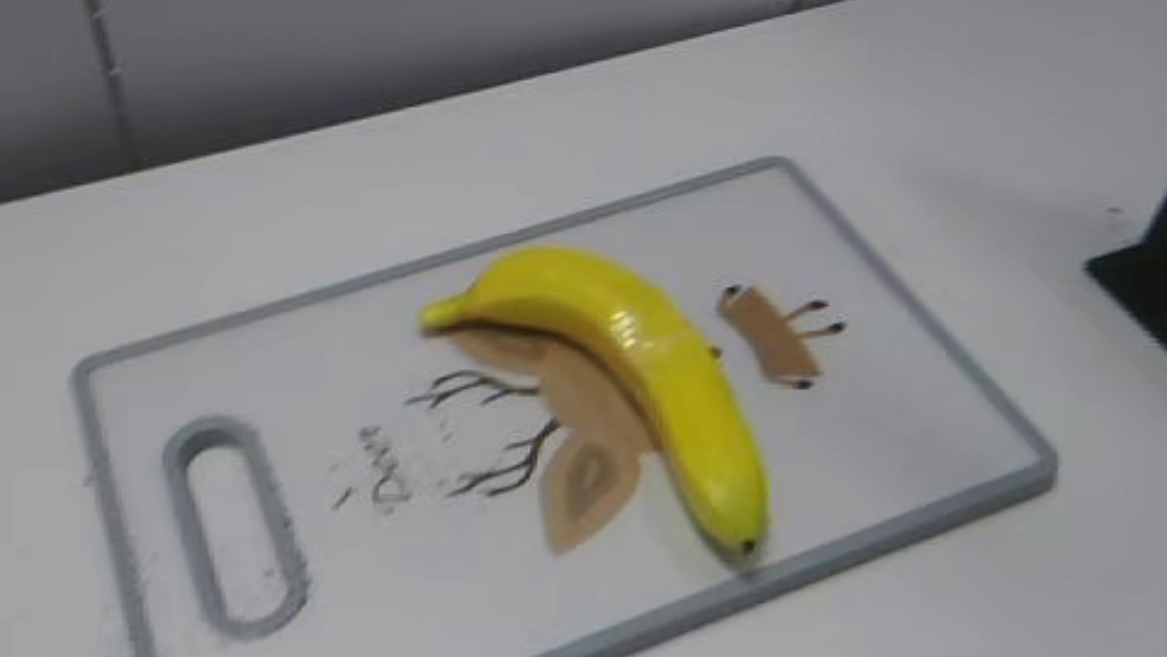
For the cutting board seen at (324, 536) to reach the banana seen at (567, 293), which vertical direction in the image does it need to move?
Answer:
up
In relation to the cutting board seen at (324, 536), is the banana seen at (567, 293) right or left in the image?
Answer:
right
